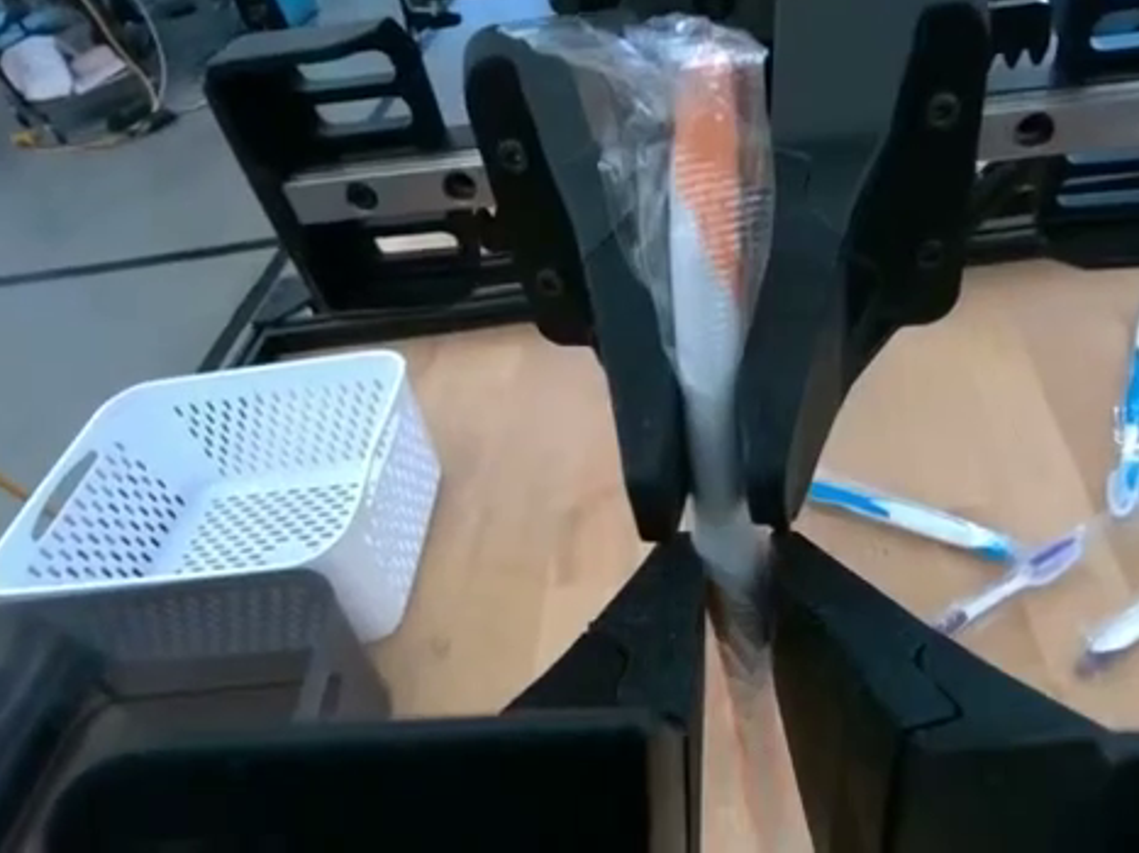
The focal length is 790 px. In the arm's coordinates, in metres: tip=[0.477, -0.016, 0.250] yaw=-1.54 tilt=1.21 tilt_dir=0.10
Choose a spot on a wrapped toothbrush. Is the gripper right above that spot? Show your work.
Wrapped toothbrush: pixel (706, 196)
Spot straight below the gripper: (735, 559)
Gap right in the image ≈ 0.004 m
Gap up in the image ≈ 0.017 m
Image right, in the arm's axes = (cos(yaw), sin(yaw)) = (cos(-1.54), sin(-1.54)) = (0.031, -1.000)
Image up, in the arm's axes = (-sin(yaw), cos(yaw)) = (1.000, 0.031)
Move = gap right × image right + gap up × image up = 0.004 × (0.031, -1.000) + 0.017 × (1.000, 0.031) = (0.017, -0.003) m
New position = tip + move = (0.477, -0.016) + (0.017, -0.003) = (0.494, -0.019) m
Length of the move = √(0.017² + (-0.003)²) = 0.017 m
Lined up (within 0.02 m)? 0.017 < 0.02, so yes
